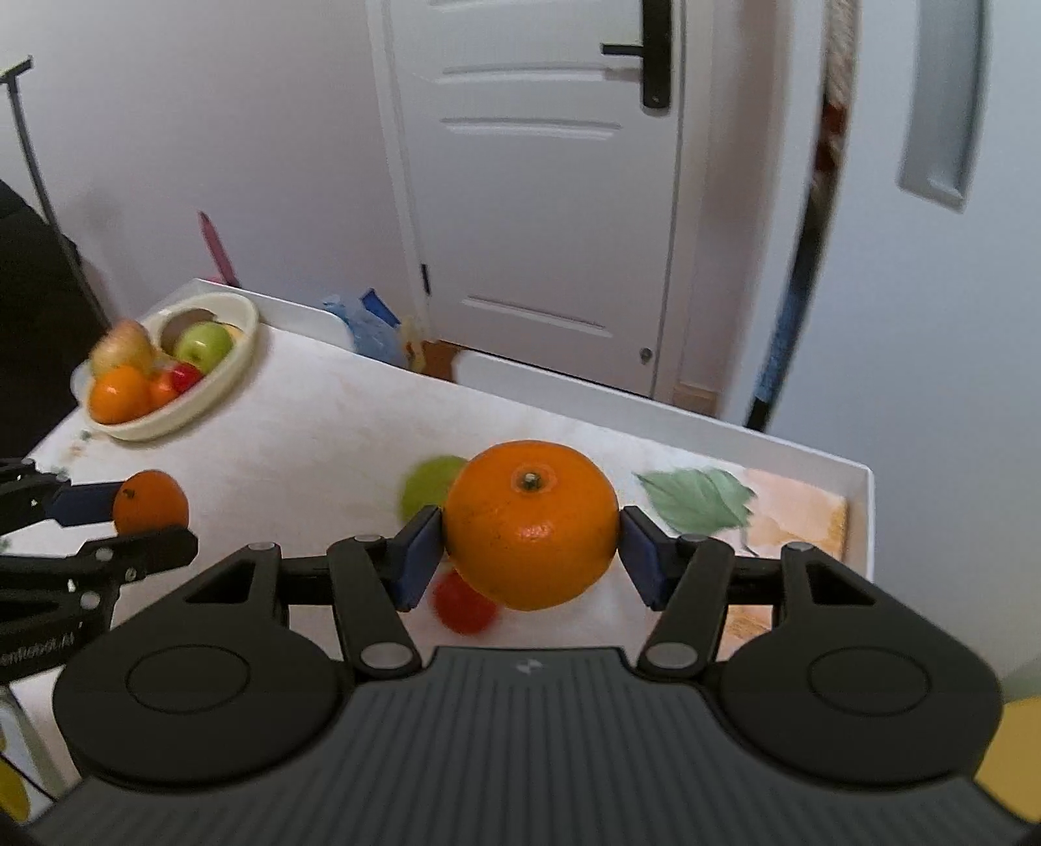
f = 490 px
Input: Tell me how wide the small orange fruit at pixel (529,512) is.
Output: 47 mm
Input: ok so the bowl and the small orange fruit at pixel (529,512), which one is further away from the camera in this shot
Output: The bowl
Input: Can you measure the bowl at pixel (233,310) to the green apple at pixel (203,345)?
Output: 106 mm
